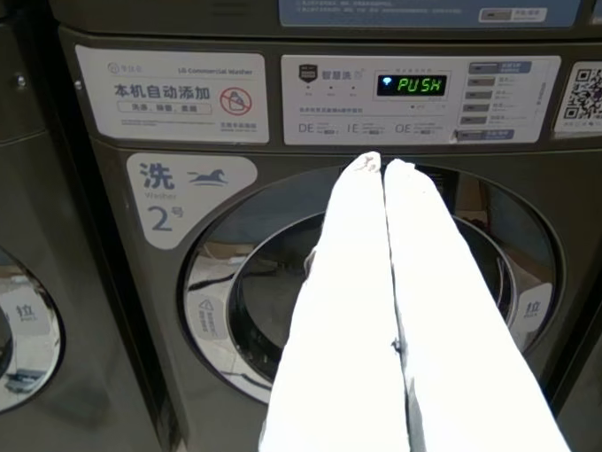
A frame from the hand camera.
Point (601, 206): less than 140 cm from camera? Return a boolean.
true
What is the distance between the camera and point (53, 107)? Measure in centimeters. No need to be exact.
around 67 cm
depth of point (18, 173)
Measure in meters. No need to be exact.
around 0.69 m
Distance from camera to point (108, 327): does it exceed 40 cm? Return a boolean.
true
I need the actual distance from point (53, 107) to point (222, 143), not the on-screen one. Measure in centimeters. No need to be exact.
around 20 cm
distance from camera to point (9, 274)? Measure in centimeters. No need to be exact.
around 80 cm
